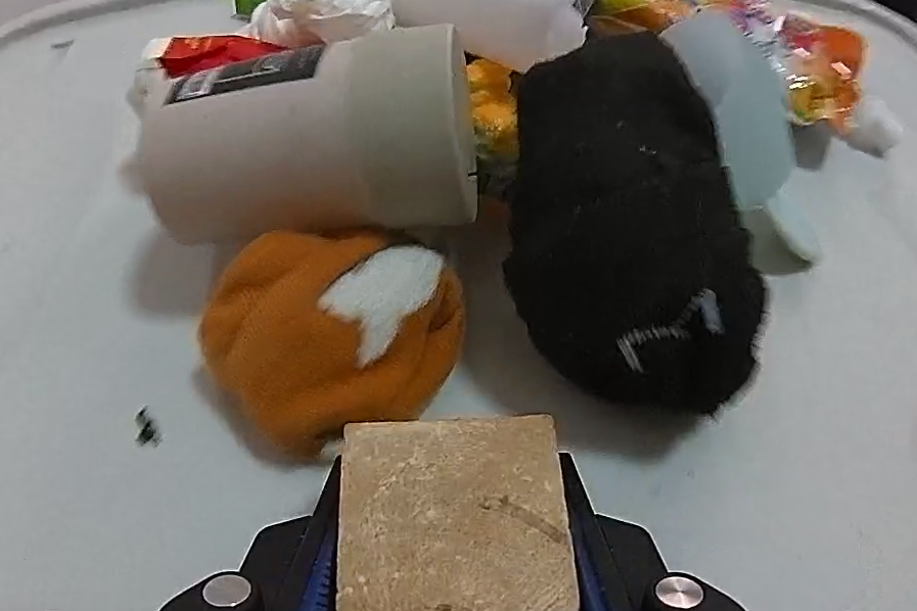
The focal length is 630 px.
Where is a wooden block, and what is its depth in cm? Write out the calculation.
Position in the image: (454, 538)
Edge pixels: (337, 551), (570, 540)
Apparent size = sqrt((570 - 337)^2 + (551 - 540)^2) = 233 px
Real size ≈ 3.3 cm
Distance = focal length * real size / apparent size = 630 * 3.3 / 233 = 8.9 cm
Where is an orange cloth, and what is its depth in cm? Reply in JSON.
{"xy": [273, 349], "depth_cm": 12.3}
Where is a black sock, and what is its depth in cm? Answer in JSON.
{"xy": [631, 276], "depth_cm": 11.5}
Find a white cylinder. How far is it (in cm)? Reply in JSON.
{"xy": [358, 133], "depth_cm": 12.3}
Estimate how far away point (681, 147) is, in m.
0.120
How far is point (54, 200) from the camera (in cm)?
19.1
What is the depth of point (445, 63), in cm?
12.3
